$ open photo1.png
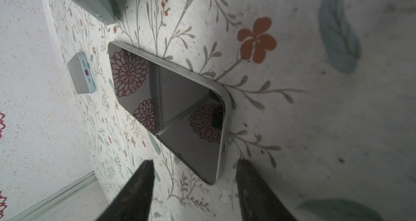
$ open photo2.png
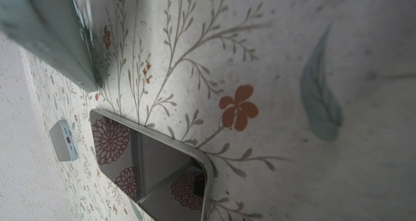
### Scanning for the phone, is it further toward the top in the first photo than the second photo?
Yes.

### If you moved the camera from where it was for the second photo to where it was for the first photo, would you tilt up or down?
Down.

